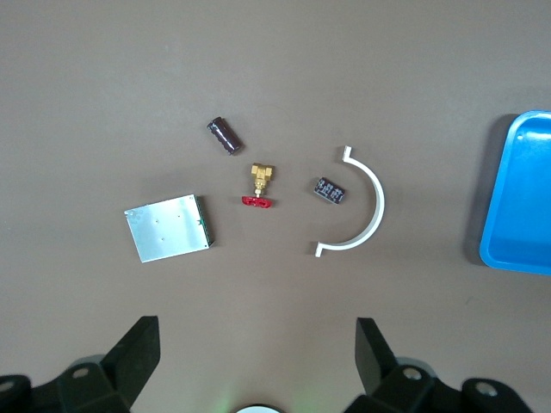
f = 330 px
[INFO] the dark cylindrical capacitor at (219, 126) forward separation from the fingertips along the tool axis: 16.1 inches
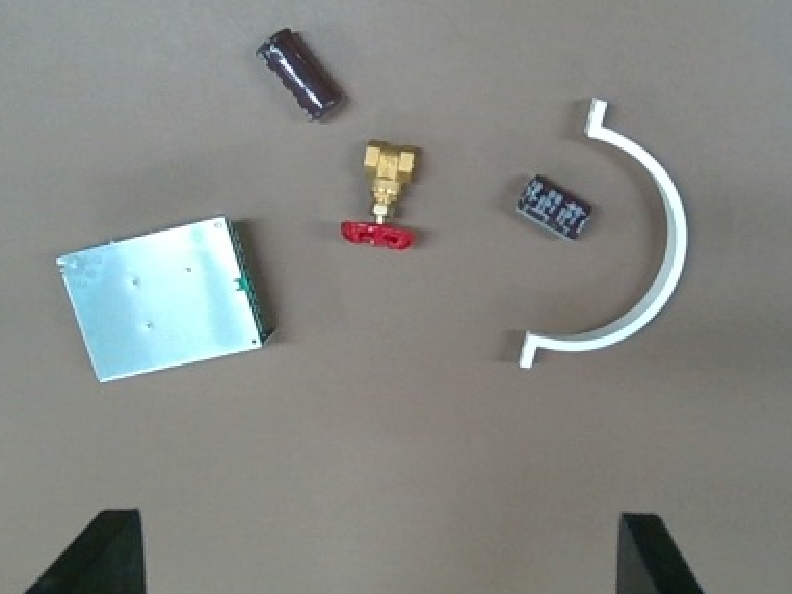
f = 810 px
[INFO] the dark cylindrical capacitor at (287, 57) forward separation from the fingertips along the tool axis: 16.0 inches
